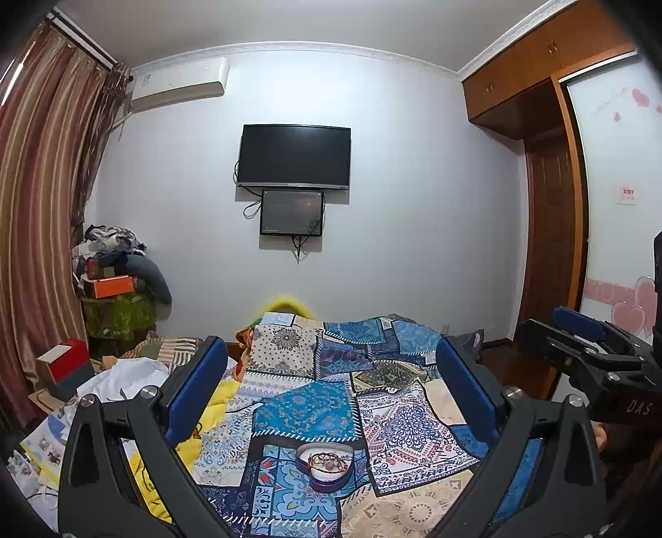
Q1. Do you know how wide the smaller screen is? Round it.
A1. 39 centimetres

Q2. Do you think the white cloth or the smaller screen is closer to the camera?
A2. the white cloth

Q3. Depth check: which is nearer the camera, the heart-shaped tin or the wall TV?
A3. the heart-shaped tin

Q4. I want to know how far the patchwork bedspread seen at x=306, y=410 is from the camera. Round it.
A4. 49 centimetres

